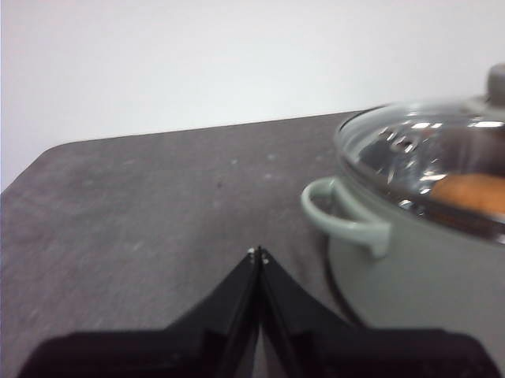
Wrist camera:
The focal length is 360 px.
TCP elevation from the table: 159 mm
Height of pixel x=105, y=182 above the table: 0 mm
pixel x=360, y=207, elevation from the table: 118 mm
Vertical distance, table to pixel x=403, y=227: 123 mm
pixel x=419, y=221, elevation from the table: 131 mm
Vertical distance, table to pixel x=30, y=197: 0 mm
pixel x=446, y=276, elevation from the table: 104 mm
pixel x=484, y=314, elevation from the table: 91 mm
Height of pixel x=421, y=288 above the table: 89 mm
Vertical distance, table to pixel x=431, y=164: 91 mm
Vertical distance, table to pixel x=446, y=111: 131 mm
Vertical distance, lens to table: 247 mm
